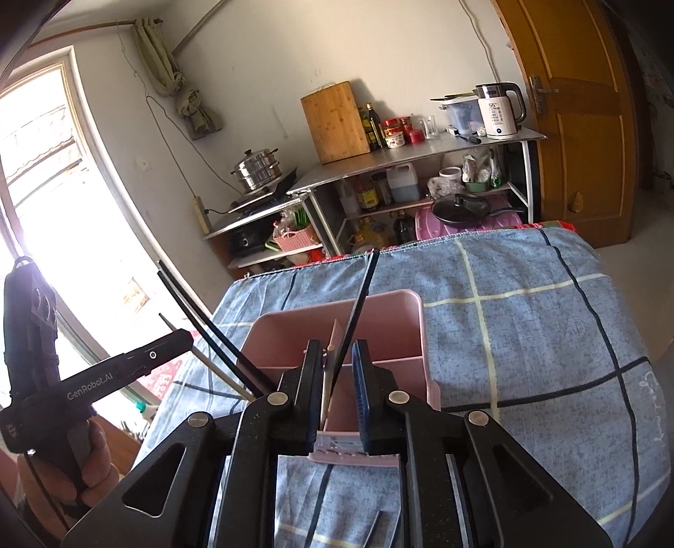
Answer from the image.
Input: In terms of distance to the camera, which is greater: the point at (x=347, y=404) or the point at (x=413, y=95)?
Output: point at (x=413, y=95)
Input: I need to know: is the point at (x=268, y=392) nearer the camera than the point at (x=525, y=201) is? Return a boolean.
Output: True
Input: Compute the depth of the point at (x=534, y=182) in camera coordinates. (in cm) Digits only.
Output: 90.2
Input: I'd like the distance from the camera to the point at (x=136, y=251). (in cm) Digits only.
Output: 118.0
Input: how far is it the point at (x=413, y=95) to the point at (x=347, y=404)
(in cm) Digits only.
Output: 147.6
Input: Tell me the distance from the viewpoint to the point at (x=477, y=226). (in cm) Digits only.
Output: 104.5
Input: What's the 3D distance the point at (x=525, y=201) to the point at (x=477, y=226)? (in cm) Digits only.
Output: 29.6
